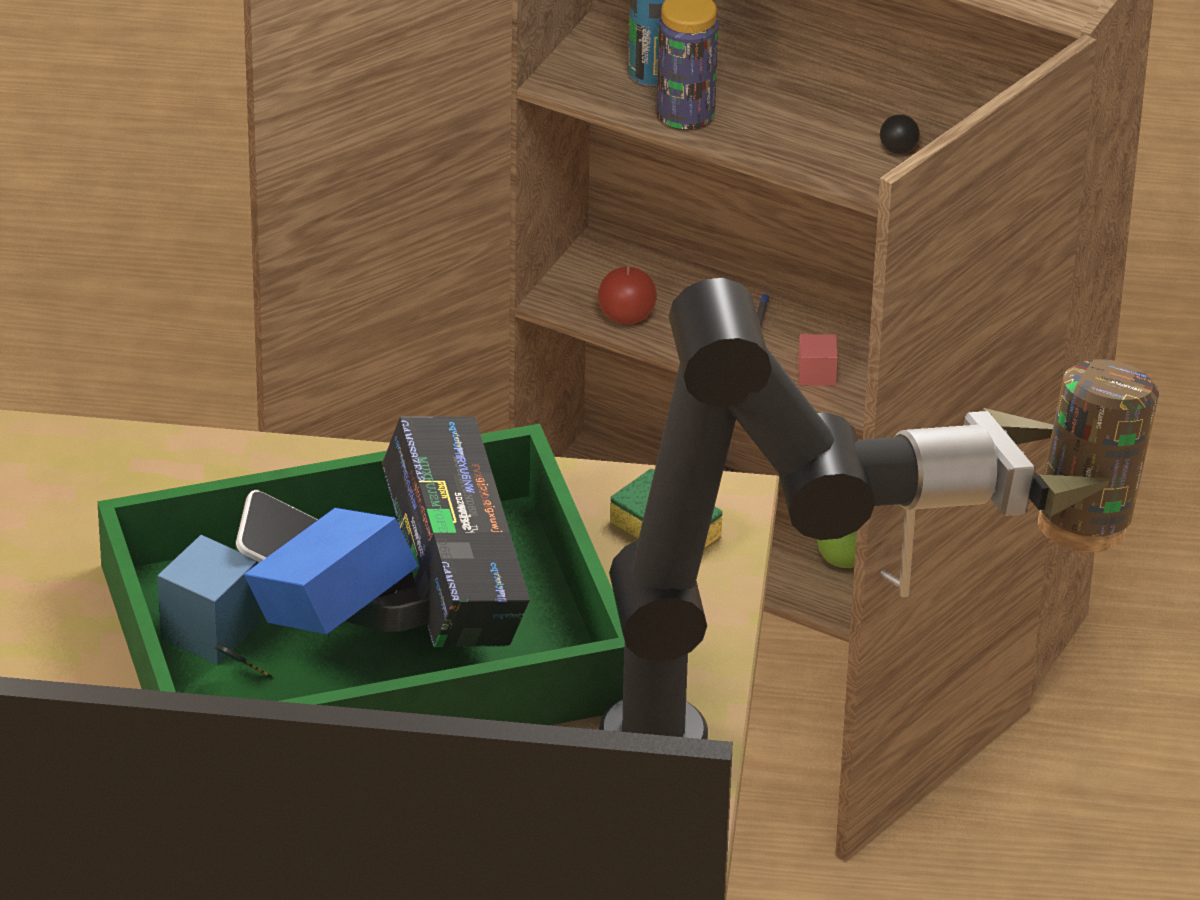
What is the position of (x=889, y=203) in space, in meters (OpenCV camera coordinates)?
(0.280, -0.238, 4.924)

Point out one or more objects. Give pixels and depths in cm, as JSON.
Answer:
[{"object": "box", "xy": [331, 570], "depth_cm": 427.9}]

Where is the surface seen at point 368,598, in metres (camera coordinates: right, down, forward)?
(-0.195, 0.125, 4.304)

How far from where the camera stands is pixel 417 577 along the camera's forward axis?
4372 mm

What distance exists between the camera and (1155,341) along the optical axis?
619.6cm

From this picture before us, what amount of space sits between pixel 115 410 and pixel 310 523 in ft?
5.494

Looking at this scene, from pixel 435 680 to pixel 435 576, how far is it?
106 mm

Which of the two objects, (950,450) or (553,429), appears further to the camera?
(553,429)

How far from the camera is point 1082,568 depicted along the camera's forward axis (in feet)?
18.805

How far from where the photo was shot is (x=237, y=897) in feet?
13.081

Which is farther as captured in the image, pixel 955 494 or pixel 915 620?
pixel 915 620

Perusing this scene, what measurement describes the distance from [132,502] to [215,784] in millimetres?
576

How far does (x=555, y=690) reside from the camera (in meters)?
4.313

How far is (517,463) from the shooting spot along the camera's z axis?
453.0cm

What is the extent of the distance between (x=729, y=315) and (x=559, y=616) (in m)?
0.525

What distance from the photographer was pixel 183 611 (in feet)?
14.327

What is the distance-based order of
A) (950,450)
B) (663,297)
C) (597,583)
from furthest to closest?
(663,297) > (597,583) > (950,450)

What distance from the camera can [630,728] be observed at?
4.265 metres
